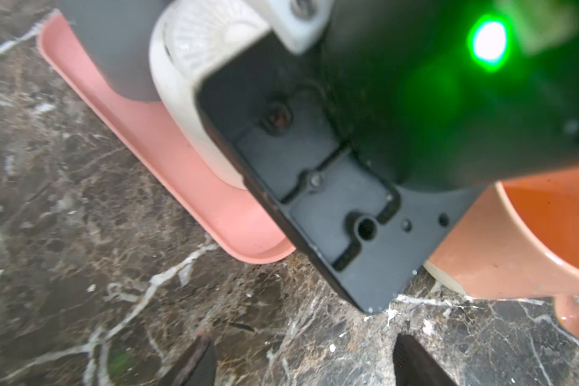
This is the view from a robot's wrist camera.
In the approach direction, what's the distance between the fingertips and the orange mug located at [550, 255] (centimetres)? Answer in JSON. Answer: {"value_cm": 2}
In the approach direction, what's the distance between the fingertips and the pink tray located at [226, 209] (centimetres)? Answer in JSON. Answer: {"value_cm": 11}
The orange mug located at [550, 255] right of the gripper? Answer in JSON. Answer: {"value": true}
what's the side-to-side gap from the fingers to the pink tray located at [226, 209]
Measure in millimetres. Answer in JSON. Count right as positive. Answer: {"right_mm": -55}
